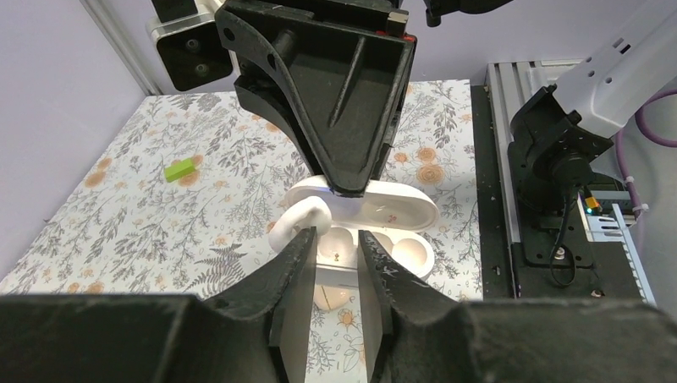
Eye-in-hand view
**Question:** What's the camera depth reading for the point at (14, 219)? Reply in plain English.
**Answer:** Maybe 58.1 cm.

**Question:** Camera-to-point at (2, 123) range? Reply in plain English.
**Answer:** 56.2 cm from the camera.

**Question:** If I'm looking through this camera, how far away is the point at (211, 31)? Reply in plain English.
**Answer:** Looks like 22.0 cm.

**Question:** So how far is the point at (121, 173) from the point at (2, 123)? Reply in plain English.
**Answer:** I get 17.9 cm.

